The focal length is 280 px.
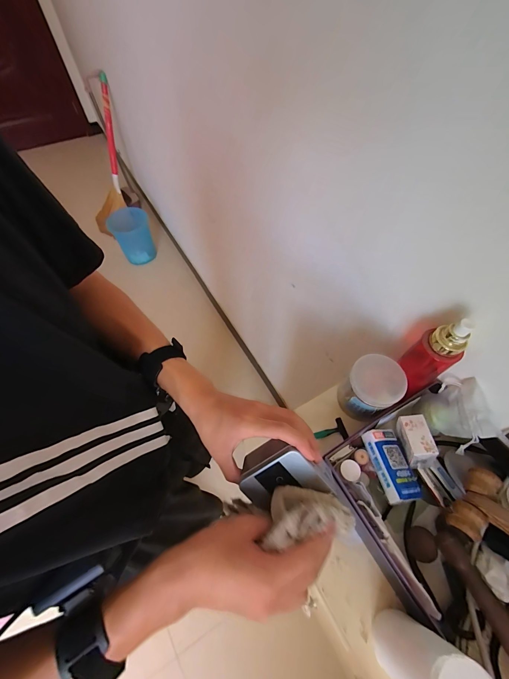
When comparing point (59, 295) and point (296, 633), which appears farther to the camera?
point (296, 633)

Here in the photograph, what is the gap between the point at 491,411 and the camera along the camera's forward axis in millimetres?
427

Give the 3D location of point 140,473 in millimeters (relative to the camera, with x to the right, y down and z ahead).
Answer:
(-128, 151, 318)

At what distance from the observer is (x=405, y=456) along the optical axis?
0.446 m

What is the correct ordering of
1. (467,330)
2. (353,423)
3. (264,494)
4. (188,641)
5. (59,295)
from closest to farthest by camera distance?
(59,295), (264,494), (467,330), (353,423), (188,641)

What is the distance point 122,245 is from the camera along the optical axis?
1.974 meters

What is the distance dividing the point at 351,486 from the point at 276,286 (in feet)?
2.962

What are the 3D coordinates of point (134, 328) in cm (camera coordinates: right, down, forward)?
(-16.1, -1.5, 38.0)

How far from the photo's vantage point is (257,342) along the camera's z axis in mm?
1616

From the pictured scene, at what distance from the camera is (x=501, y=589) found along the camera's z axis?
14.07 inches

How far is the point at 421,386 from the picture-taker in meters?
0.464

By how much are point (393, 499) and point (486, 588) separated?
0.436ft

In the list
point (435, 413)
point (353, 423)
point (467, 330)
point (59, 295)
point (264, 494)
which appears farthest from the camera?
point (353, 423)

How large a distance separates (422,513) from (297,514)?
0.300 metres

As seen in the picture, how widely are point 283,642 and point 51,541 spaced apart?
4.683 ft

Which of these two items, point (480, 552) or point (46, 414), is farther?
point (480, 552)

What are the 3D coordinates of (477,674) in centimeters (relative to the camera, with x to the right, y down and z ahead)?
(20.0, 30.0, 25.3)

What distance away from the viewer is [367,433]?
46.1cm

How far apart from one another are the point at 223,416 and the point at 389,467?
0.274 meters

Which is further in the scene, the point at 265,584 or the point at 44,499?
the point at 265,584

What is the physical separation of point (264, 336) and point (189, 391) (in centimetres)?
119.0

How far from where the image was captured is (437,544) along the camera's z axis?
0.392 metres

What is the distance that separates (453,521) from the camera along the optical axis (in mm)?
376
